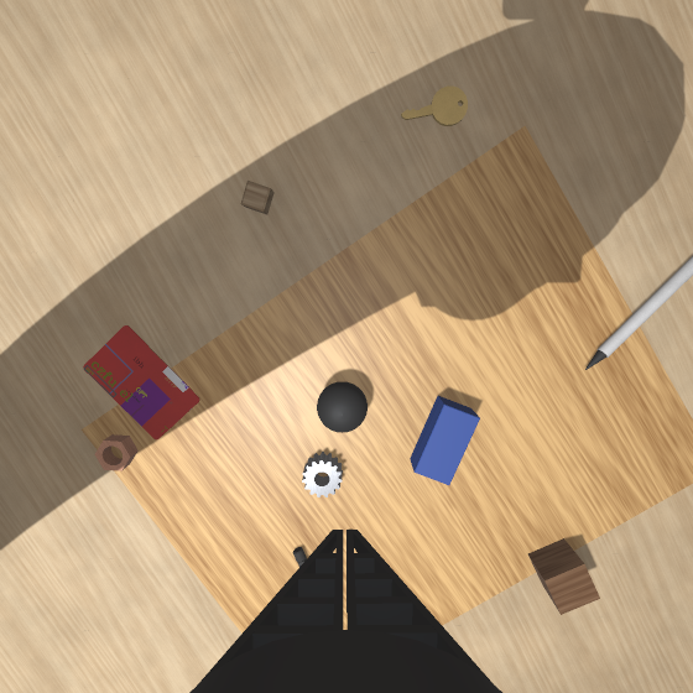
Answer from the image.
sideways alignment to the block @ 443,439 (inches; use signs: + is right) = +3.0
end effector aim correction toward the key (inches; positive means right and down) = (+2.9, -8.3)
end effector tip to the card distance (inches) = 10.6
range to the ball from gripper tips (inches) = 6.6
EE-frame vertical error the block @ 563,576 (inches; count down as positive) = +5.8
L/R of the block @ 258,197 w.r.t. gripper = left
